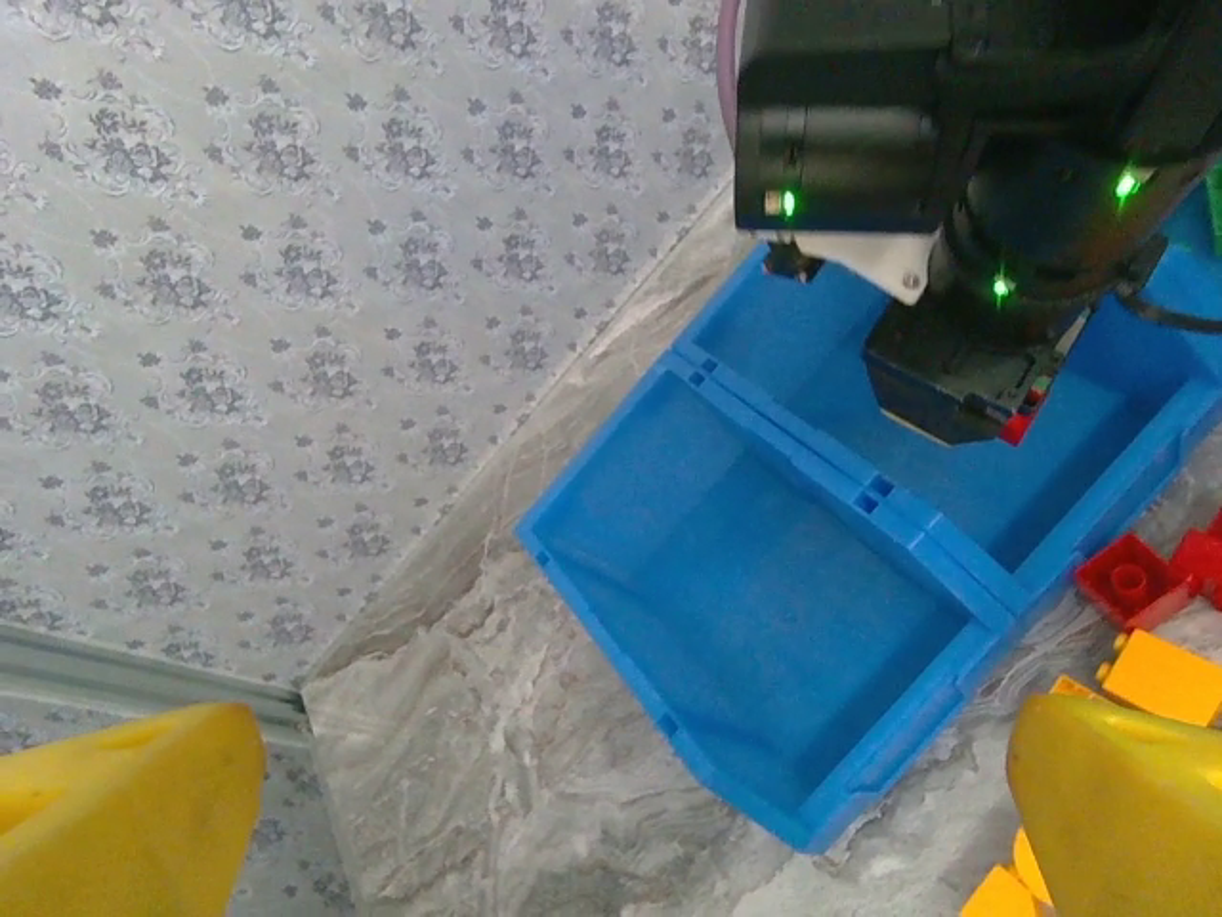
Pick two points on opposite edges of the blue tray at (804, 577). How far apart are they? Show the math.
Actual size ≈ 24.4 cm
Edges: (696, 321), (1028, 623)
Size in the image = √((1028 - 696)² + (623 - 321)²) = 449 px
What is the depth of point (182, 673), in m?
0.67
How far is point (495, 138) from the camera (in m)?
0.57
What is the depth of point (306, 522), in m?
0.66
